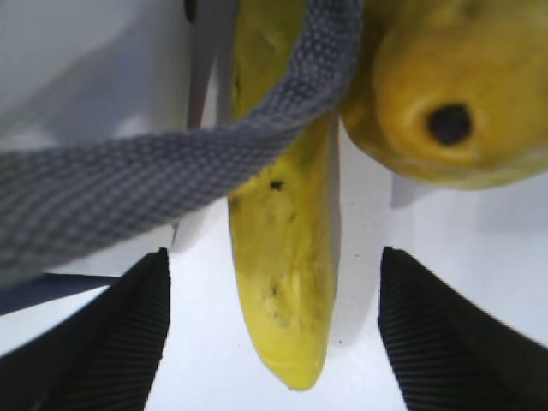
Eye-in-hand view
the banana at 287,274 distance to camera (mm):
119
real distance the banana at 287,274 to the pear at 454,103 (mm):
68
camera range to the pear at 454,103 (mm):
70
depth difference (point 184,99 farther than point 247,193) (mm):
46
Euclidean distance point 281,175 to point 412,248 (mm):
72
farther from lens, point 412,248 or point 396,329:
point 412,248
camera range to point 479,88 (mm):
68
depth at point 256,291 (mm):
124
